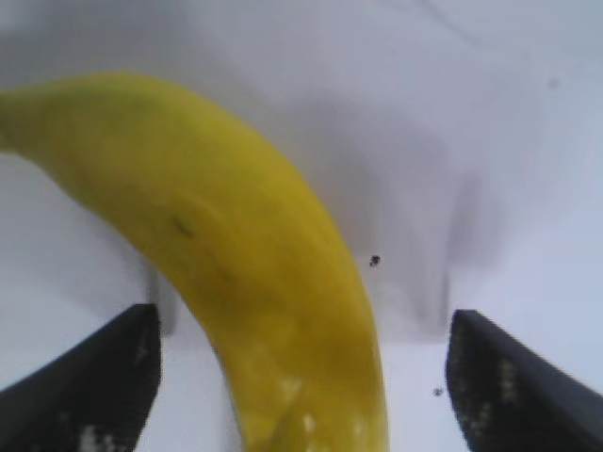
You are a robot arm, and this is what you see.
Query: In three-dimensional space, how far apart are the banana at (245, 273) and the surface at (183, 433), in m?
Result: 0.057 m.
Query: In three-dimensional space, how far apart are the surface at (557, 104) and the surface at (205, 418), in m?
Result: 0.127 m.
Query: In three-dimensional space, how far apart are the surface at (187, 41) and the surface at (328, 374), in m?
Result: 0.087 m.
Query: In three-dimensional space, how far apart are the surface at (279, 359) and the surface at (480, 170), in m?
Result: 0.072 m.
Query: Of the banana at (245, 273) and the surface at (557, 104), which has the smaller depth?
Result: The banana at (245, 273).
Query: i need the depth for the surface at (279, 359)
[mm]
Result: 114 mm.
